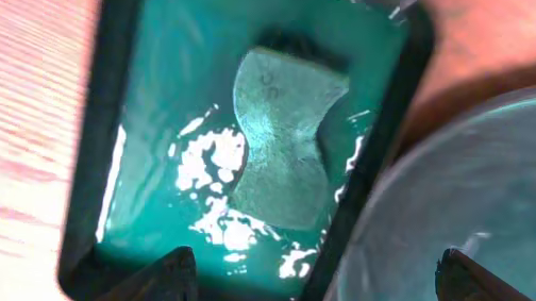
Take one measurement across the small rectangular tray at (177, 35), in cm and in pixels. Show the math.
True size ≈ 19.3 cm
Opposite edges: (84, 112), (376, 175)
Size in pixels = sqrt((376 - 84)^2 + (175 - 112)^2) = 299 px
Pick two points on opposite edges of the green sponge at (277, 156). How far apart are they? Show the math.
True size ≈ 11.7 cm
Opposite edges: (265, 222), (296, 59)
Size in pixels = sqrt((296 - 265)^2 + (222 - 59)^2) = 166 px
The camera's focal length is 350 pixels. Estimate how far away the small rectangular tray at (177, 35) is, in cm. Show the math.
Distance = focal length * true size / size in pixels = 350 * 19.3 / 299 = 22.6 cm
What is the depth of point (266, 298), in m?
0.303
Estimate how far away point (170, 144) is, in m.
0.254
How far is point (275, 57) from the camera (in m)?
0.212
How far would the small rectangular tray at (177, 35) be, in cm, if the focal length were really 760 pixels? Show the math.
Distance = focal length * true size / size in pixels = 760 * 19.3 / 299 = 49.1 cm
